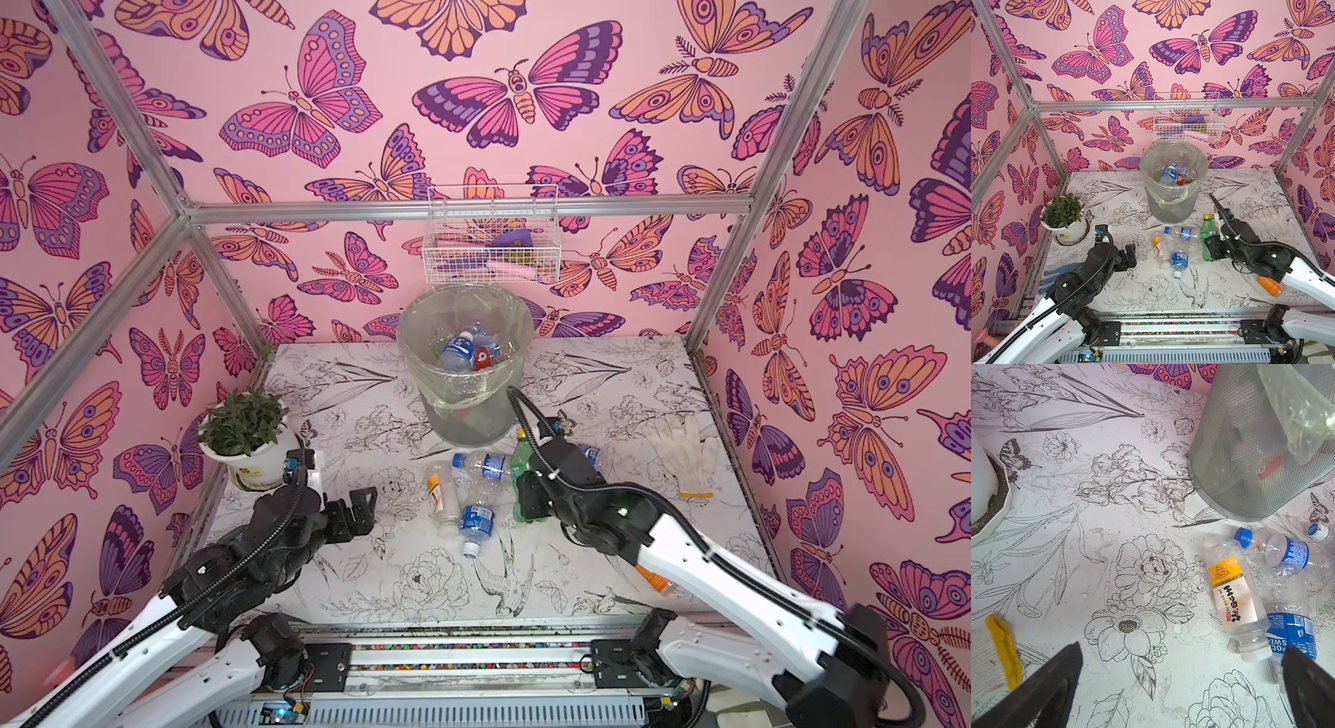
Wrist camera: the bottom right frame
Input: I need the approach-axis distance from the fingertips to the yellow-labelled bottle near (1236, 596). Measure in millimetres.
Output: 159 millimetres.
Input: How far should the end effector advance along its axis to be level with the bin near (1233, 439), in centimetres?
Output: 25.0 centimetres.
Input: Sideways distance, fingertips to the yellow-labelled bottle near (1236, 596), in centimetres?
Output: 7.4 centimetres to the right.
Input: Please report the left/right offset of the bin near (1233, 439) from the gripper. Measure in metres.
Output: 0.070 metres to the right.
